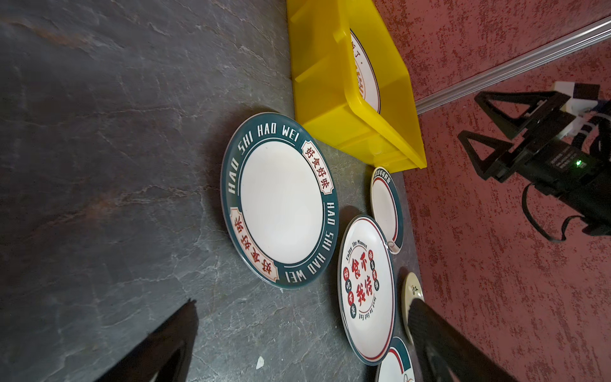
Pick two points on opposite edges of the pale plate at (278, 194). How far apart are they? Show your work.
Actual span ≈ 17.3 cm
Edge pixels: (254, 115), (303, 285)
Span in the image = √((303 − 254)² + (285 − 115)²) = 177 px
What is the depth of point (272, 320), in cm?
21.0
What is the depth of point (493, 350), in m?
0.579
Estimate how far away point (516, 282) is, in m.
0.564
